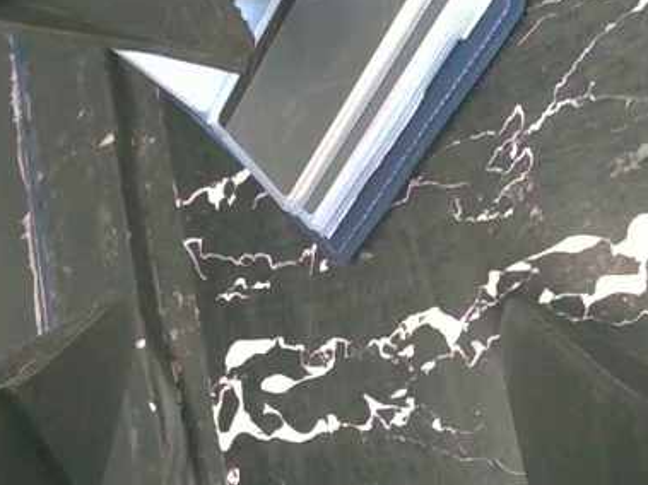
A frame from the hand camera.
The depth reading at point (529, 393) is 12.9 centimeters.
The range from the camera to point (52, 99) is 37.0 centimeters.
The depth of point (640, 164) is 20.1 centimeters.
